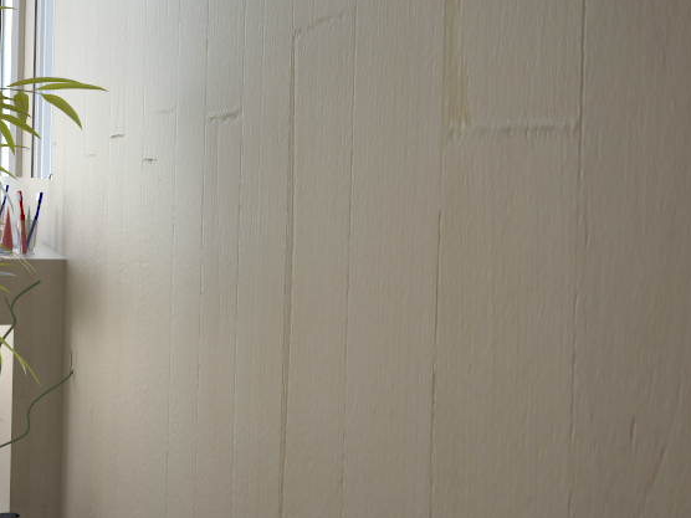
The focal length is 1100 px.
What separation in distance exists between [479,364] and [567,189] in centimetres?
16

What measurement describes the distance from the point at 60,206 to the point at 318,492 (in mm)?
2114

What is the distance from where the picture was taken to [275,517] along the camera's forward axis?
1.23 meters

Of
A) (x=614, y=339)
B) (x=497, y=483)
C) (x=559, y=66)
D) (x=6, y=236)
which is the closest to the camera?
(x=614, y=339)

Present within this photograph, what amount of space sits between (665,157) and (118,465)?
1708 mm

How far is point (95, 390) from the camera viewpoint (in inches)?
95.2

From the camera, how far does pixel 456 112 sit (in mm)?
830

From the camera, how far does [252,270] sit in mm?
1312

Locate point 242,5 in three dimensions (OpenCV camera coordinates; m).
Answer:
(-0.13, -0.32, 1.36)

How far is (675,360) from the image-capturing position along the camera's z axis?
0.60 meters

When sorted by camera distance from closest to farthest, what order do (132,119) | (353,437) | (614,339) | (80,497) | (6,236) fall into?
1. (614,339)
2. (353,437)
3. (132,119)
4. (80,497)
5. (6,236)

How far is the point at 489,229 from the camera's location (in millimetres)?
785

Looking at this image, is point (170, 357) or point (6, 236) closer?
point (170, 357)

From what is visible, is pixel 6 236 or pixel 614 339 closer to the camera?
pixel 614 339

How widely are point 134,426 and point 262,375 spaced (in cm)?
79

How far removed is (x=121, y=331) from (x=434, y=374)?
1.36 metres

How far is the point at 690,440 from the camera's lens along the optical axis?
0.59 m

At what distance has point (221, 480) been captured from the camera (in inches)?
56.6

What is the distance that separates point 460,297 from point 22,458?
2.34 metres

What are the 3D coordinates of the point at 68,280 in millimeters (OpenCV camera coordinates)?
(-725, 56, 2844)

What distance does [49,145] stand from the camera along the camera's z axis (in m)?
3.35

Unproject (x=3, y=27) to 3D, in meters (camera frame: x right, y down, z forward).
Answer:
(-1.67, -1.13, 5.21)

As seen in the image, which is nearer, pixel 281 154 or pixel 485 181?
pixel 485 181
